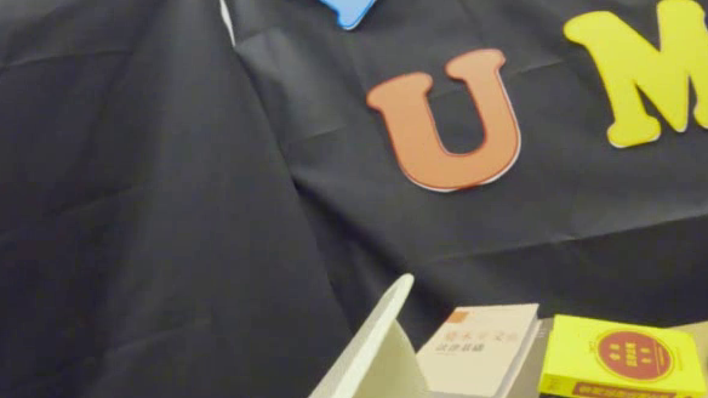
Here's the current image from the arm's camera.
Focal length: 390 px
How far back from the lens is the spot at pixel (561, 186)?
Depth: 73.2 centimetres.
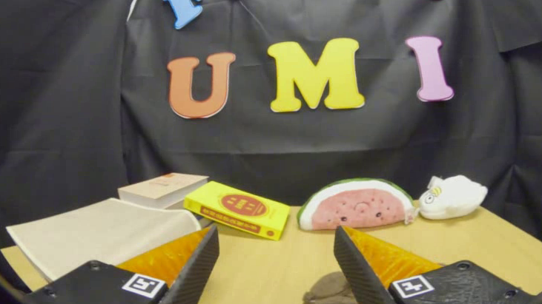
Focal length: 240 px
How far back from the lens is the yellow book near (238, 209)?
Depth: 59.4 centimetres.
